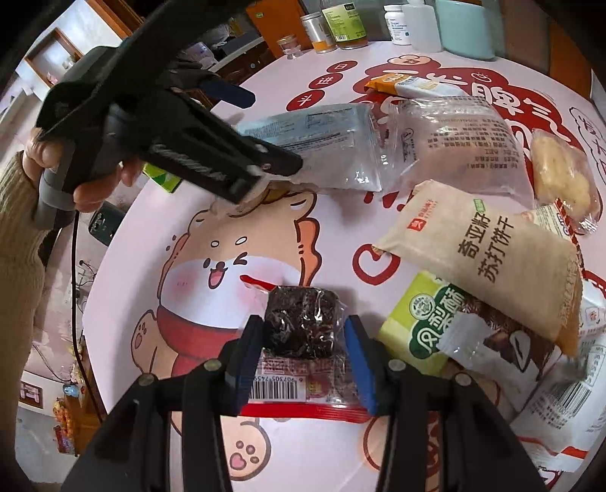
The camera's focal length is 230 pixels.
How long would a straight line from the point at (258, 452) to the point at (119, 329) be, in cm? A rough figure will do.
25 centimeters
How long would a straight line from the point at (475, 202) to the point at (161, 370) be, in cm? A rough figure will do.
28 centimeters
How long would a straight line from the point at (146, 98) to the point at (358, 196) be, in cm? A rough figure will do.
15 centimeters
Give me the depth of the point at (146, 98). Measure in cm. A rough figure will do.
6 centimeters
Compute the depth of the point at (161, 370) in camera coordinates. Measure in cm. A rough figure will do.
17 centimeters
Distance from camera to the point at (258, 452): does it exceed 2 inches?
yes
